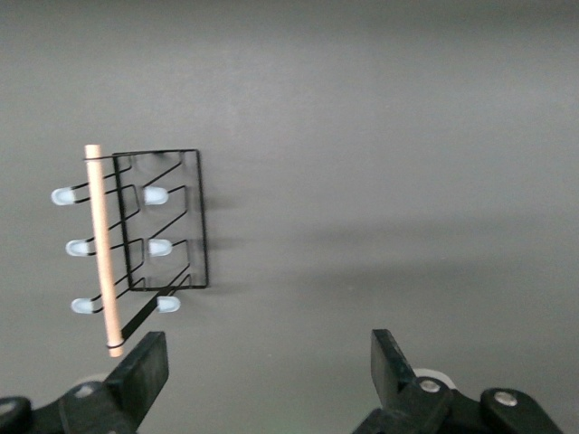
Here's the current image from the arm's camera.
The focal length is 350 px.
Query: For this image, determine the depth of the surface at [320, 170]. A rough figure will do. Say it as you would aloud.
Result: Five hundred forty-one millimetres.
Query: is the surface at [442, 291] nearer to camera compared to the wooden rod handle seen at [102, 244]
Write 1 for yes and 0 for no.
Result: 0
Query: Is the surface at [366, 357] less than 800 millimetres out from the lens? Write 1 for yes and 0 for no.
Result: 1
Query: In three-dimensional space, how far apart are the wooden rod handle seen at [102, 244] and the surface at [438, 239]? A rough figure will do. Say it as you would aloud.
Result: Four hundred seventy-eight millimetres.
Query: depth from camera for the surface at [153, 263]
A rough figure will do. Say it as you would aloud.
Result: Five hundred seventy-six millimetres.
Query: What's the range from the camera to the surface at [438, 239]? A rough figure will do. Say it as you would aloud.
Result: Five hundred sixty millimetres.
